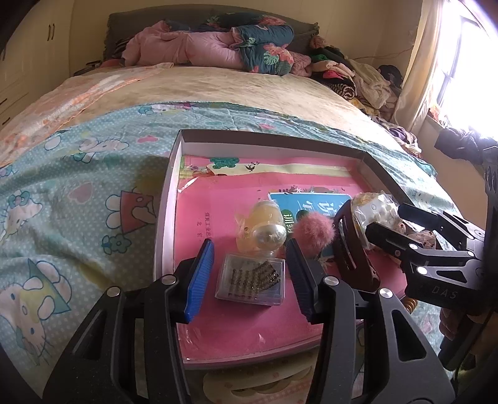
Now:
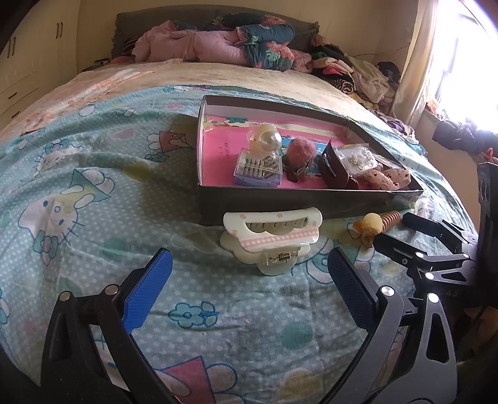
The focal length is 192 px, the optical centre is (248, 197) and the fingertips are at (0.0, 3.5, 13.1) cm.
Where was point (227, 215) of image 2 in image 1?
[208, 385]
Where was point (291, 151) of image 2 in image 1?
[299, 240]
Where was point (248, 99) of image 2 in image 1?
[239, 132]
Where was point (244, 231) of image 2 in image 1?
[230, 399]
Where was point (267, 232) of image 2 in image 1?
[258, 393]
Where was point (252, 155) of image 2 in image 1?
[242, 260]
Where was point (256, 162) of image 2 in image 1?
[247, 275]
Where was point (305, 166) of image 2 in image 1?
[316, 257]
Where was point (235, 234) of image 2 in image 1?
[219, 402]
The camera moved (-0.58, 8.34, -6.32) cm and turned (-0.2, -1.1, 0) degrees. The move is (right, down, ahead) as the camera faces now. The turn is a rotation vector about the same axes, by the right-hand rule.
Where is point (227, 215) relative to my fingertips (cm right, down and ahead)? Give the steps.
Same point in image 1: (208, 385)
Lens distortion: too large to triangulate
Depth ≈ 12.3 cm
Right of the camera = (x − centre x) × depth ÷ focal length = (227 − 248) × 12.3 ÷ 192 = -1.3 cm
Down from the camera = (y − centre y) × depth ÷ focal length = (215 − 197) × 12.3 ÷ 192 = 1.2 cm
Offset = (right, down, depth) − fingertips = (-1.3, 1.2, 12.3) − (0.0, 3.5, 13.1) = (-1.3, -2.3, -0.8) cm
Between the fingers? no
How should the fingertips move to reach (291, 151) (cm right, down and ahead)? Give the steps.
Same point in image 1: (299, 240)
Lens distortion: small
Without the rotation = (299, 240) rotated by (0.2, 1.1, 0) degrees = (303, 240)
Shift in y = 240 − 151 = 89 px
Pixels from centre = 240 − 197 = 43 px
Depth = (focal length × move down − pixels from centre × move ahead) ÷ shift = (192 × 8.34 − 43 × (-6.32)) ÷ 89 = (1601.28 − (-271.76)) ÷ 89 = 1873.04 ÷ 89 = 21.0 cm
Right of the camera ≈ 4.9 cm
Down from the camera ≈ -5.2 cm
Offset = (right, down, depth) − fingertips = (4.9, -5.2, 21.0) − (0.0, 3.5, 13.1) = (4.9, -8.7, 7.9) cm
Between the fingers? no
